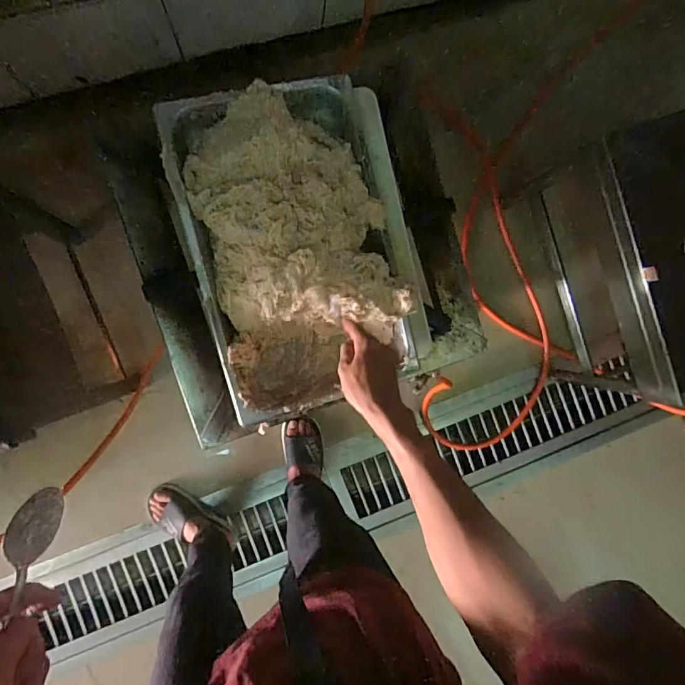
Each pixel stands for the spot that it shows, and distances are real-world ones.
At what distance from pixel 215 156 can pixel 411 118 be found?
0.456 m

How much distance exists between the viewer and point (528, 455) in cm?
161.8

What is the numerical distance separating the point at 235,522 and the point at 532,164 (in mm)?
1474

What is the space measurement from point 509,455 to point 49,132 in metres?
1.602

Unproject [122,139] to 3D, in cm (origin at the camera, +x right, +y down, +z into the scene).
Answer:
(-50.2, -46.4, 103.8)

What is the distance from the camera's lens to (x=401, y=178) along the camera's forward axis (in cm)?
102.3

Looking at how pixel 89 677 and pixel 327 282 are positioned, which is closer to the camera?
pixel 327 282

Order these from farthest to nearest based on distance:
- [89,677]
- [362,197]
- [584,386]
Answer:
[584,386] > [89,677] > [362,197]

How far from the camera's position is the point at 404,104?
0.967 m

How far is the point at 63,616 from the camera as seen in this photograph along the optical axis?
4.309 feet

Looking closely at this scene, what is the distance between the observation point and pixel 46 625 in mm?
1273

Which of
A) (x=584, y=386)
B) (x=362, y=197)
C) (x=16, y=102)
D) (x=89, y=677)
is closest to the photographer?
(x=362, y=197)

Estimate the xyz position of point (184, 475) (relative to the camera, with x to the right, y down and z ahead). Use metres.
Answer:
(-0.485, 0.408, 1.392)

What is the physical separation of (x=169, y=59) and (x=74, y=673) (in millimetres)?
1669

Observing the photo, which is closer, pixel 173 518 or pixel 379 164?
pixel 379 164

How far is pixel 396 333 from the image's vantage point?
0.838 metres

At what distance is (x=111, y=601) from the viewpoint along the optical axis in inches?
53.93

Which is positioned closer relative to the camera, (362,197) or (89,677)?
(362,197)

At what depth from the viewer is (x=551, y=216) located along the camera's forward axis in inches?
57.63

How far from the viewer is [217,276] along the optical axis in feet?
2.470

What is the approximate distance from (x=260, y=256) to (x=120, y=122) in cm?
61.5

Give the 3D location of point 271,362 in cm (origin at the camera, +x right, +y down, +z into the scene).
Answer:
(-12.7, 3.6, 81.8)

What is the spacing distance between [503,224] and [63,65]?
4.412ft
